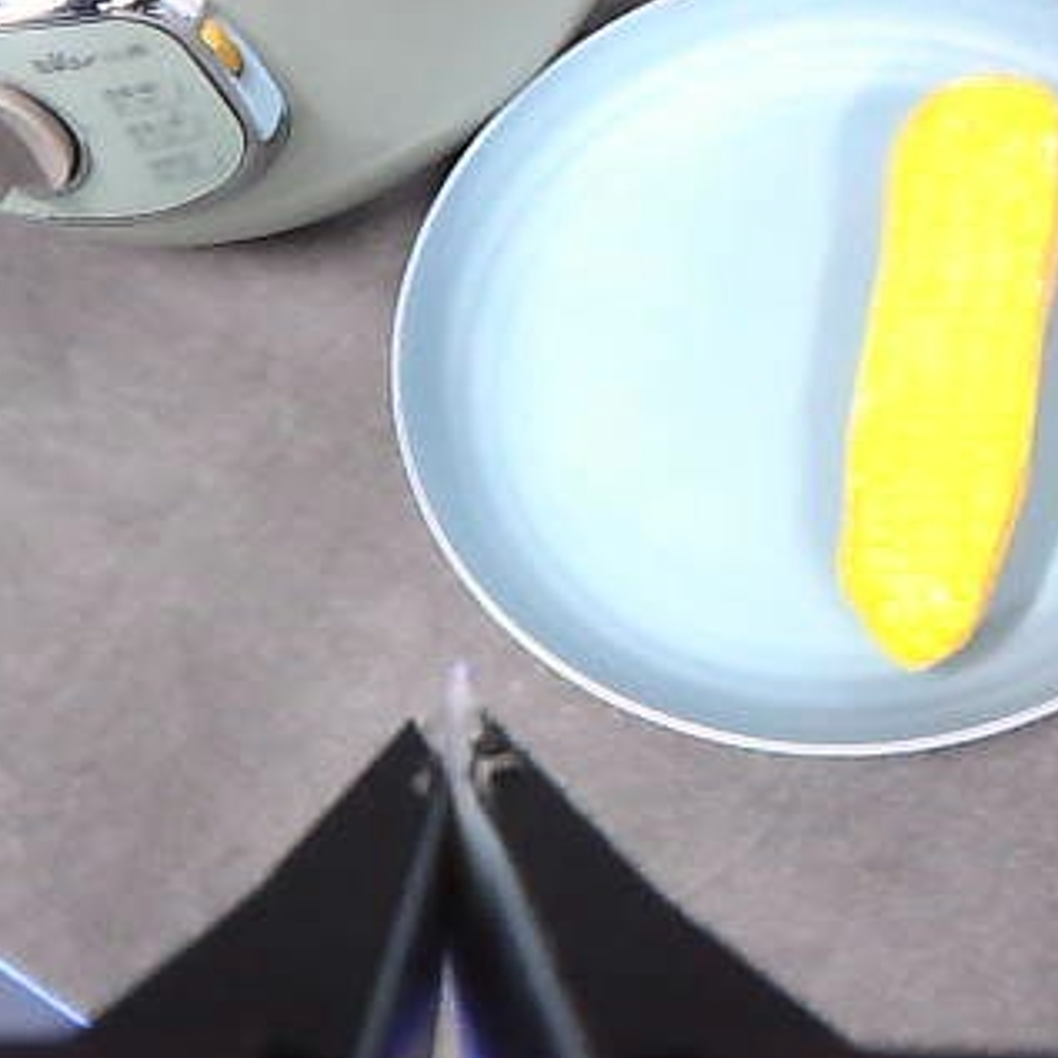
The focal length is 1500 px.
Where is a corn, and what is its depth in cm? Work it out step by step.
Pixel: (986, 151)
Endpoints: (901, 667), (999, 78)
Apparent size = sqrt((999 - 901)**2 + (667 - 78)**2) = 597 px
Physical size ~ 13.0 cm
Depth = focal length * physical size / apparent size = 1500 * 13.0 / 597 = 32.7 cm
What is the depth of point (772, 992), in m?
0.086
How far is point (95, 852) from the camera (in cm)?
35.7
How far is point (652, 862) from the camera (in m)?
0.323
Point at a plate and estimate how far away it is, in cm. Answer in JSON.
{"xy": [632, 308], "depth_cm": 37.3}
